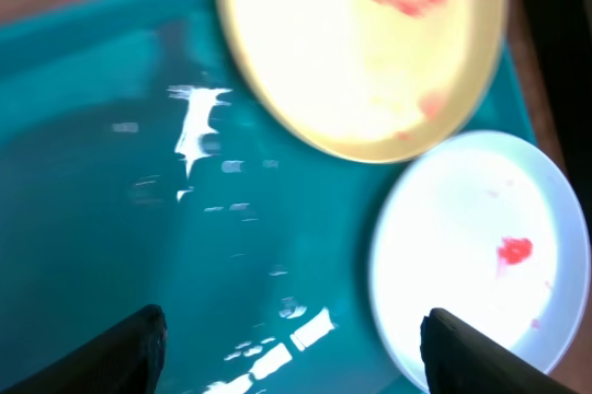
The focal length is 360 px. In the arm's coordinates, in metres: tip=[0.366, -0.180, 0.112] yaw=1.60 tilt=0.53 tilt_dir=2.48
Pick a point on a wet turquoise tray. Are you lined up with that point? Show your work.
Wet turquoise tray: at (92, 235)
Where the gripper would land: (223, 245)
Gap right in the image: about -0.067 m
Gap up in the image: about 0.008 m
Image right, in the arm's axes = (cos(yaw), sin(yaw)) = (cos(1.60), sin(1.60)) = (-0.029, 1.000)
Image up, in the arm's axes = (-sin(yaw), cos(yaw)) = (-1.000, -0.029)
Move = gap right * image right + gap up * image up = -0.067 * (-0.029, 1.000) + 0.008 * (-1.000, -0.029) = (-0.006, -0.067) m
Goal = tip + move = (0.366, -0.180) + (-0.006, -0.067) = (0.360, -0.247) m
Length of the move = sqrt((-0.006)^2 + (-0.067)^2) = 0.067 m
Lined up (within 0.02 m)? 0.067 >= 0.02, so no
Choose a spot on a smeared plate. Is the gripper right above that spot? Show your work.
Smeared plate: at (482, 198)
Where the gripper would land: (223, 245)
Gap right in the image: about 0.188 m
Gap up in the image: about 0.026 m
Image right, in the arm's axes = (cos(yaw), sin(yaw)) = (cos(1.60), sin(1.60)) = (-0.029, 1.000)
Image up, in the arm's axes = (-sin(yaw), cos(yaw)) = (-1.000, -0.029)
Move = gap right * image right + gap up * image up = 0.188 * (-0.029, 1.000) + 0.026 * (-1.000, -0.029) = (-0.031, 0.187) m
Goal = tip + move = (0.366, -0.180) + (-0.031, 0.187) = (0.335, 0.007) m
Length of the move = sqrt((-0.031)^2 + 0.187^2) = 0.190 m
Lined up (within 0.02 m)? 0.190 >= 0.02, so no
